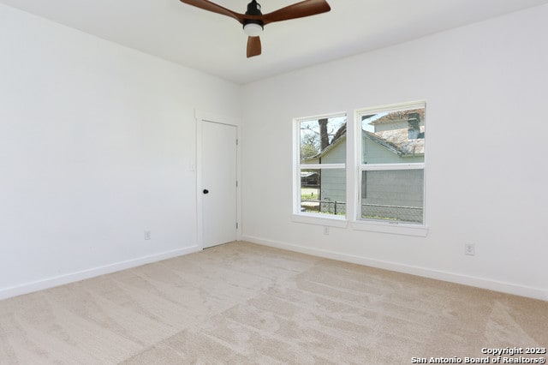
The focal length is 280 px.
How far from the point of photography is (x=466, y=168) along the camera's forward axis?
3000mm

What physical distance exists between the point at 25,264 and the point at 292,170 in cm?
332

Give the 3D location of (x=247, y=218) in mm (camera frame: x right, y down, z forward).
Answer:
(-461, 627, 4973)

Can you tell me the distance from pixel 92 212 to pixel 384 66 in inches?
153

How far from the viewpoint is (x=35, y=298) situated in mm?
2676

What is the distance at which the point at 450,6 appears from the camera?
2.62 m

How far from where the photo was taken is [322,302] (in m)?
2.62

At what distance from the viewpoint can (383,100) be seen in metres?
3.50

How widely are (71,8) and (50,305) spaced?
2.77 m

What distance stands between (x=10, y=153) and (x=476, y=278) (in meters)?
4.81

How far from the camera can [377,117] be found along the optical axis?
12.0 ft

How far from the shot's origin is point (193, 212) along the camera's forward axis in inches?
170

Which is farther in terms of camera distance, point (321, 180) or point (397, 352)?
point (321, 180)

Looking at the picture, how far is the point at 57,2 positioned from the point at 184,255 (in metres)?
3.18

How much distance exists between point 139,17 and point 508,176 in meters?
3.99

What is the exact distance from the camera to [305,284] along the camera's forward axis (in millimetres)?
3043

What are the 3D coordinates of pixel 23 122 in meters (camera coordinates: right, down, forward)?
(-2.46, -0.58, 2.77)

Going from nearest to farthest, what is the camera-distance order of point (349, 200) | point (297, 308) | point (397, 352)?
point (397, 352) < point (297, 308) < point (349, 200)

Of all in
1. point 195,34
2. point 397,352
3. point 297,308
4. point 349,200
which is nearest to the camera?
point 397,352

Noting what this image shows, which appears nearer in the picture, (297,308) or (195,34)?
(297,308)

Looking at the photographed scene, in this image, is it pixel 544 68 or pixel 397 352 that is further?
pixel 544 68

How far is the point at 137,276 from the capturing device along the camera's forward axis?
129 inches

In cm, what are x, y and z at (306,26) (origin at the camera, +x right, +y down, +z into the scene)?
(35, -163, 296)
